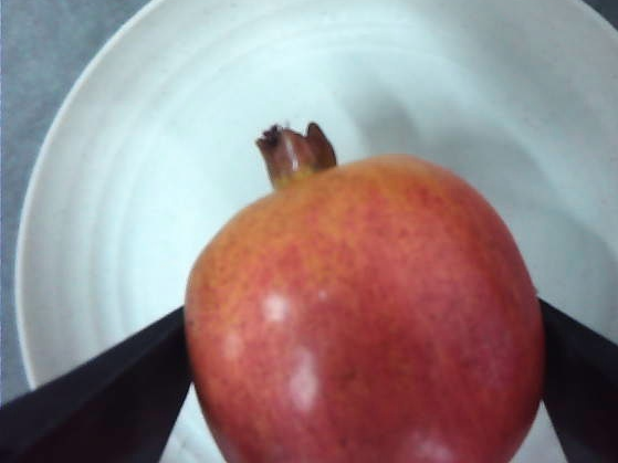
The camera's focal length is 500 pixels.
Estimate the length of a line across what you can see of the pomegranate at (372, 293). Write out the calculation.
Real span ~ 6.7 cm
Edge pixels: (187, 293), (535, 293)
Span in pixels = 535 - 187 = 348 px
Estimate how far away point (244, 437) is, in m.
0.082
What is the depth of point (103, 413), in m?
0.083
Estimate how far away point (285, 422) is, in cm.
7.8
